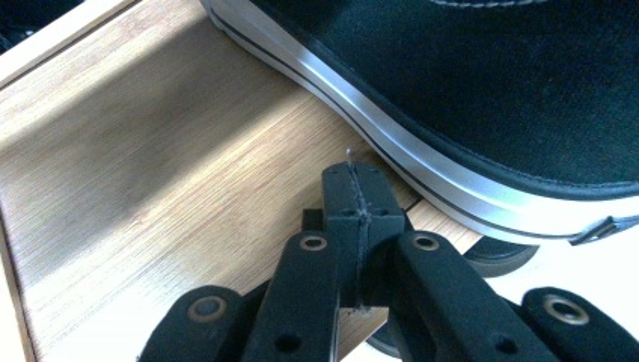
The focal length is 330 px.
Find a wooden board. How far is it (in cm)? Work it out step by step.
Position in the image: (169, 147)
Edges: (11, 250), (301, 89)
Span in pixels = sqrt((301 - 11)^2 + (250 - 89)^2) = 332 px
Physical span ≈ 13.6 cm
Distance from the camera = focal length * physical span / span in pixels = 330 * 13.6 / 332 = 13.5 cm
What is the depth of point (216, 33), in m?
0.163
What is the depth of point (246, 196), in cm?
12.3
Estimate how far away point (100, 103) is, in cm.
15.8
